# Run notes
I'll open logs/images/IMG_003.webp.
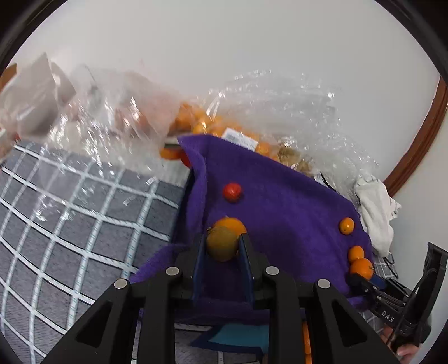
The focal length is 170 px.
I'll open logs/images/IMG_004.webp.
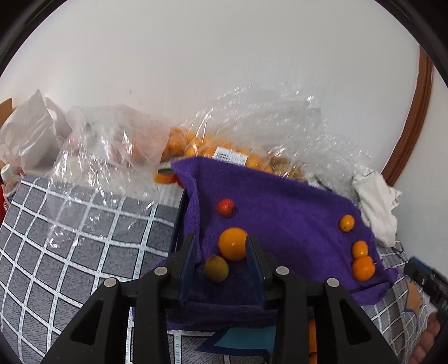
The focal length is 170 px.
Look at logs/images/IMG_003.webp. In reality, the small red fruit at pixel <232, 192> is 2.2 centimeters wide.
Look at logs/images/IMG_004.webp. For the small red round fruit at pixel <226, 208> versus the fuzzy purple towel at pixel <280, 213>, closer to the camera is the small red round fruit.
